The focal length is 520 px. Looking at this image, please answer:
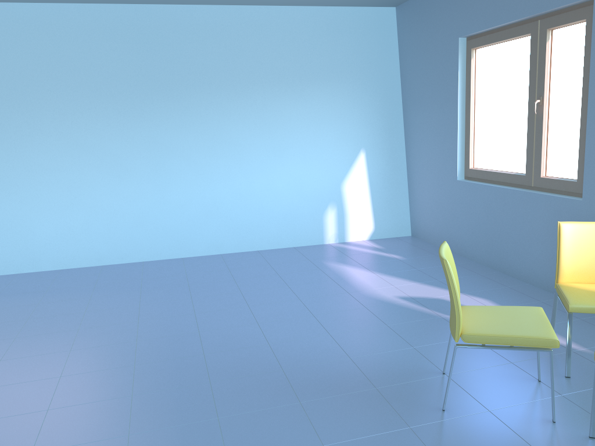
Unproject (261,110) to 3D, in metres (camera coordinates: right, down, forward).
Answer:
(-0.37, -1.16, 5.31)

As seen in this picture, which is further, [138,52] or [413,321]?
[138,52]

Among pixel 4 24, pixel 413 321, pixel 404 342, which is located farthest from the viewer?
pixel 4 24

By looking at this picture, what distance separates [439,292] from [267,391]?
5.95 feet

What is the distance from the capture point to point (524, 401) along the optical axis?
7.74 feet

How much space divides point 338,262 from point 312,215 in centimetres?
85

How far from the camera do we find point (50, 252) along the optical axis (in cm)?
501

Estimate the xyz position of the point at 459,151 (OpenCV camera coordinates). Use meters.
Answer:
(1.49, -0.66, 4.75)

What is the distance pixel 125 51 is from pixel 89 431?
3776mm

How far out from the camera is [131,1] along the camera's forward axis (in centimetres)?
485

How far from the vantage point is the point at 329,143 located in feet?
18.1

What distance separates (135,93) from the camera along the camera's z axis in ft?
16.4

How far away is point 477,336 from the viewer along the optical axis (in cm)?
221

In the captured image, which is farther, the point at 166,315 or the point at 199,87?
the point at 199,87

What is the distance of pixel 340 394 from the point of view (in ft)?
8.18

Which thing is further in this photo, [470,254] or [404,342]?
[470,254]

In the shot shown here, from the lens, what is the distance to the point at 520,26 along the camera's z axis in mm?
3878

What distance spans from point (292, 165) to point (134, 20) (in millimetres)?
2080

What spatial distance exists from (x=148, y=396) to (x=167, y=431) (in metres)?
0.35

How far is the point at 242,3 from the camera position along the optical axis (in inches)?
202

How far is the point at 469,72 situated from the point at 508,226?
1426 millimetres

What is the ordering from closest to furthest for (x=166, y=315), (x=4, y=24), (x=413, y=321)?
(x=413, y=321)
(x=166, y=315)
(x=4, y=24)

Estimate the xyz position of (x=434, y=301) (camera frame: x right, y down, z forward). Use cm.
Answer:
(98, 56, 370)
